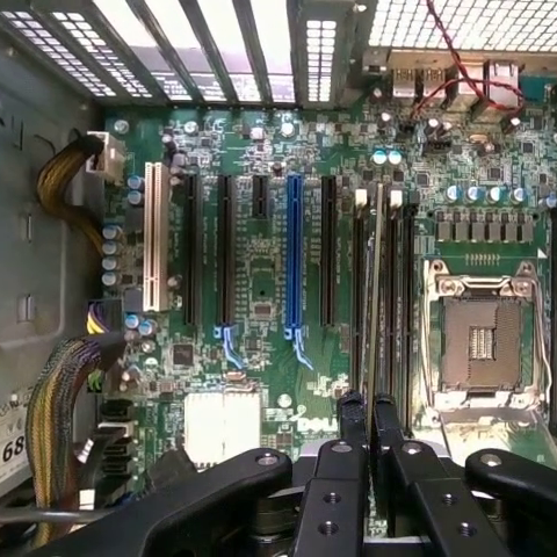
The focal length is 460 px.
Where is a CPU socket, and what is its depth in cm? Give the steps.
Position in the image: (479, 337)
Endpoints: (481, 276), (481, 406)
Apparent span = 406 − 276 = 130 px
Actual span ≈ 8.0 cm
Distance from the camera = focal length × actual span / apparent span = 460 × 8.0 / 130 = 28.3 cm
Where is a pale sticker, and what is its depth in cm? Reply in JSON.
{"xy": [6, 446], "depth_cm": 20.4}
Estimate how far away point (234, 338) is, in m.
0.276
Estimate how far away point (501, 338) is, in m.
0.281
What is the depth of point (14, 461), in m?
0.209
